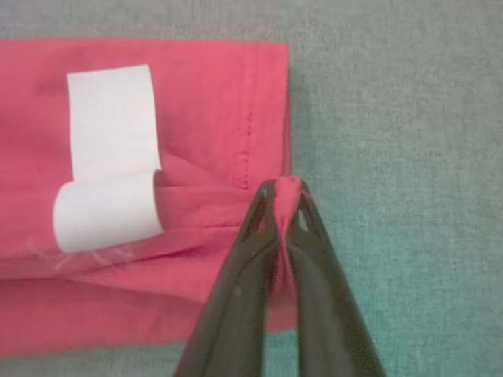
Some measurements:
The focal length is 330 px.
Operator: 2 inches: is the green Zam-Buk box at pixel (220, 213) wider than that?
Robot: I don't see any green Zam-Buk box in this image.
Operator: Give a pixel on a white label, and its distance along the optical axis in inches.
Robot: (112, 122), 4 inches
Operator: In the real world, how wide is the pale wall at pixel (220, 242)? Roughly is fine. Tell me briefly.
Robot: There isn't a pale wall in this view.
